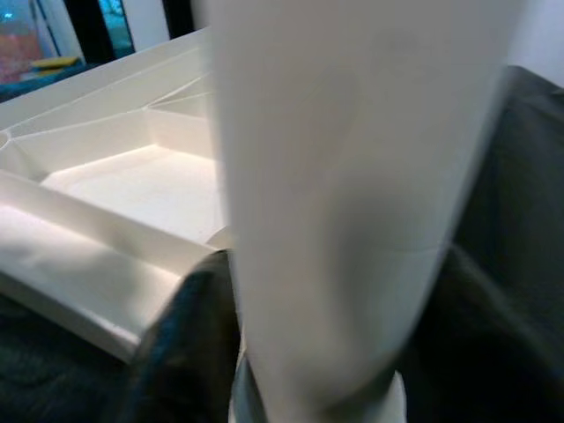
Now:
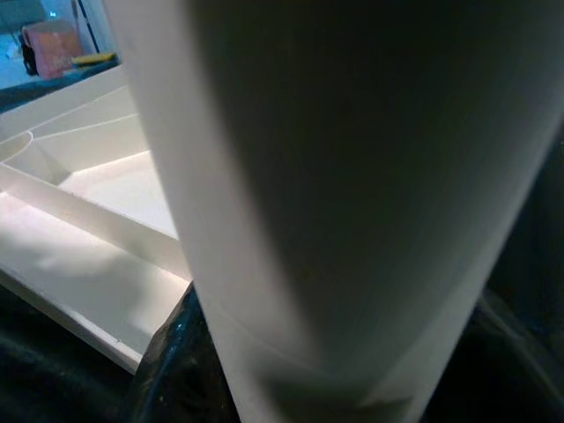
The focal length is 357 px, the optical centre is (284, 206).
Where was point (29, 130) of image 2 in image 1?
[6, 130]
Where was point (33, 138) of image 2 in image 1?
[10, 138]
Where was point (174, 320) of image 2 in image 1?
on the gripper
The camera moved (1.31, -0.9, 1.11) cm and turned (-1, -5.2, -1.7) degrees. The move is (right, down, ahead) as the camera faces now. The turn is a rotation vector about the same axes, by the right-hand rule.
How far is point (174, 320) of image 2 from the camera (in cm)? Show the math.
Match in image 1: it moves with the camera, so can't triangulate
Depth by eye ≈ 6.5 cm
